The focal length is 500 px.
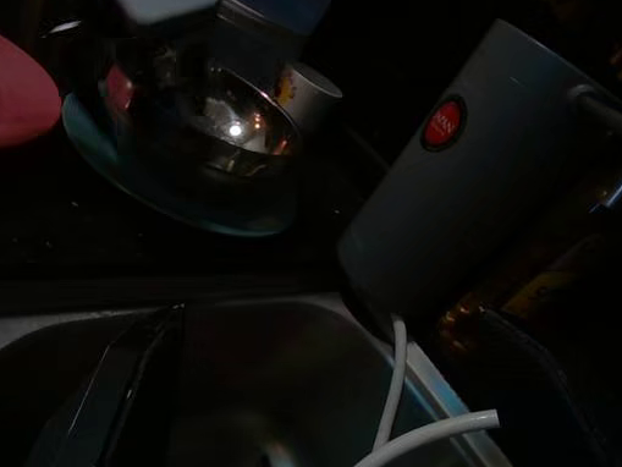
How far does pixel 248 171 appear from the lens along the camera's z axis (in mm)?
365

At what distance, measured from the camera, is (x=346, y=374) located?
1.494 ft

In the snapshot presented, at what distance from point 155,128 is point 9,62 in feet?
0.49

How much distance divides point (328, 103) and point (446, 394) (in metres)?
0.36

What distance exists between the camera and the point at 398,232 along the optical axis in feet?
1.38

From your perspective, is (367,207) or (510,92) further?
(367,207)

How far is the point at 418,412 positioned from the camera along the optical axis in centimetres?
41.4

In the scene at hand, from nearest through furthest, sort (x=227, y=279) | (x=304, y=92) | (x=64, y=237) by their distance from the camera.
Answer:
(x=64, y=237) → (x=227, y=279) → (x=304, y=92)

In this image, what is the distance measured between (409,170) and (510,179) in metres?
0.08

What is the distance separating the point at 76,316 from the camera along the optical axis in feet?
0.98

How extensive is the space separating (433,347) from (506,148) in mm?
187

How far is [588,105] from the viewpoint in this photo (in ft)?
1.08

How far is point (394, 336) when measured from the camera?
0.45 m

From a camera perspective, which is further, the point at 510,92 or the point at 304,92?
the point at 304,92

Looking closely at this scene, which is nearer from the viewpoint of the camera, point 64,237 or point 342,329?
point 64,237

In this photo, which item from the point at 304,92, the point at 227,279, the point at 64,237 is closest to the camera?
the point at 64,237

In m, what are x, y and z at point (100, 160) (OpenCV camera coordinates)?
(-0.154, -0.054, 0.357)

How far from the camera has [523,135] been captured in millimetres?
357

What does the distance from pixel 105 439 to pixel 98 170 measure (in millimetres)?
316

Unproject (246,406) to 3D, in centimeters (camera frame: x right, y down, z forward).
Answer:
(-6.4, 17.1, 48.3)

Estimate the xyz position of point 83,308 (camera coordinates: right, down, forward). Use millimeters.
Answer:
(-142, 47, 303)

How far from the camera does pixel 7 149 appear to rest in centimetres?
32.3

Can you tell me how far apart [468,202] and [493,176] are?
26 millimetres
